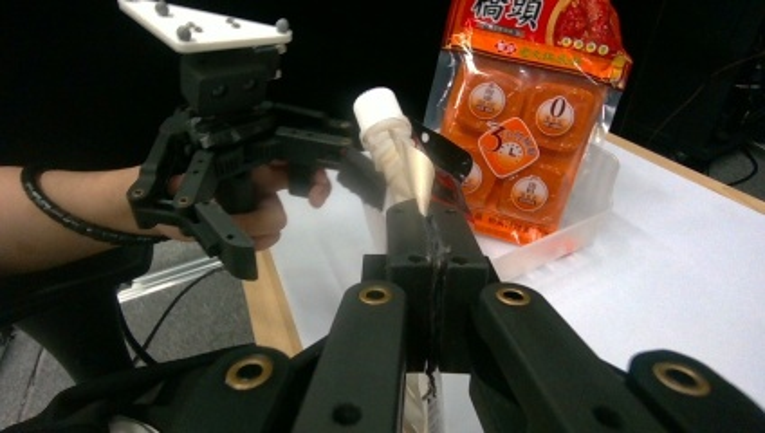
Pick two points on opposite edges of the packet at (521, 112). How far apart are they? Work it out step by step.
Physical size ~ 17.6 cm
Opposite edges: (432, 91), (604, 132)
Size in the image = sqrt((604 - 432)**2 + (132 - 91)**2) = 177 px
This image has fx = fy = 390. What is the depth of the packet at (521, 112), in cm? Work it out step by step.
Distance from the camera = focal length * physical size / size in the image = 390 * 17.6 / 177 = 38.8 cm
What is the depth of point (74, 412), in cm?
32.2
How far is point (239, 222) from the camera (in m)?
0.269
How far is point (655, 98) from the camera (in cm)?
139.8
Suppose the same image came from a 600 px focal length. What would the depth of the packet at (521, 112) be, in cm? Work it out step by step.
Distance from the camera = focal length * physical size / size in the image = 600 * 17.6 / 177 = 59.7 cm
